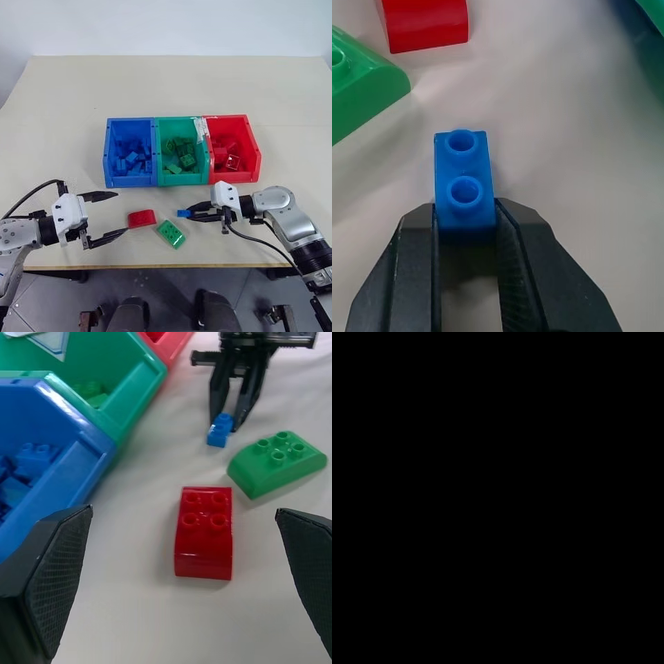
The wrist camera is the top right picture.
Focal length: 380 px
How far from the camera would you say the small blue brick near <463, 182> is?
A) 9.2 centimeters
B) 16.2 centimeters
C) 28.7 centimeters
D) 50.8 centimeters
A
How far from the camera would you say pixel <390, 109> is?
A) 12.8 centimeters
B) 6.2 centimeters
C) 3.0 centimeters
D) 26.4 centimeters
A
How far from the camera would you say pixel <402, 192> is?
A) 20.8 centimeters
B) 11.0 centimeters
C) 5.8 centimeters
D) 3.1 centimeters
B
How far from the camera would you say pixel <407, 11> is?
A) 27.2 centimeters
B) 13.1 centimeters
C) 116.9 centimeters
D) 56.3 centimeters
B
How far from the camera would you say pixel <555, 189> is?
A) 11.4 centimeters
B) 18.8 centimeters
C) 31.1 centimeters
A
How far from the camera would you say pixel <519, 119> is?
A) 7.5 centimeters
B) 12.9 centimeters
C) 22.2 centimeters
B
